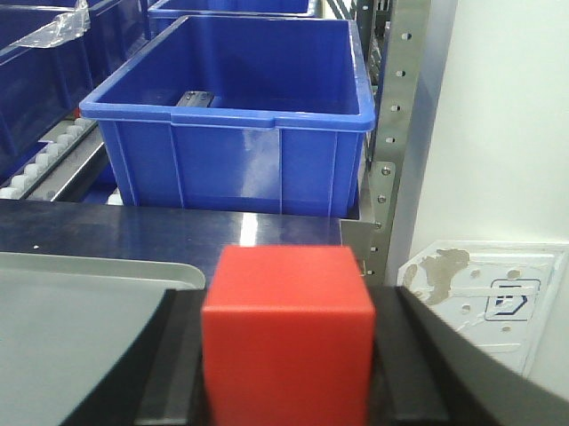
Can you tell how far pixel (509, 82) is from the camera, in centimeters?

I'd estimate 68.9 centimeters.

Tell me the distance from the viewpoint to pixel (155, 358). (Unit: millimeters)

That's 84 millimeters.

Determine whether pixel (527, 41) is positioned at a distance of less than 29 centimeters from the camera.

No.

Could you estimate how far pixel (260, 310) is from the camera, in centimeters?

Roughly 7.9 centimeters.

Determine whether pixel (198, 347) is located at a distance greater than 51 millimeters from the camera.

Yes.

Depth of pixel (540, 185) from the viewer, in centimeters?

Around 76.5 centimeters.

